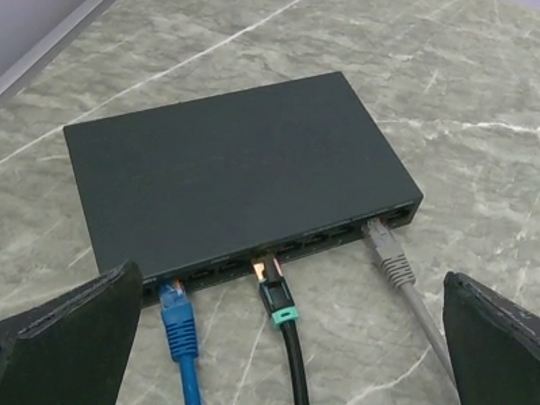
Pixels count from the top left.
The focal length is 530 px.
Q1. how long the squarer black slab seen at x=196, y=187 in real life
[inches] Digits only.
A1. 6.2

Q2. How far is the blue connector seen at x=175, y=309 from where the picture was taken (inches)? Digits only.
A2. 8.9

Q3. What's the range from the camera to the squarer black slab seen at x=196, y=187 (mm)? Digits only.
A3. 256

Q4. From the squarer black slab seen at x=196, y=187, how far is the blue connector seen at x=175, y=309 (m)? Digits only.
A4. 0.062

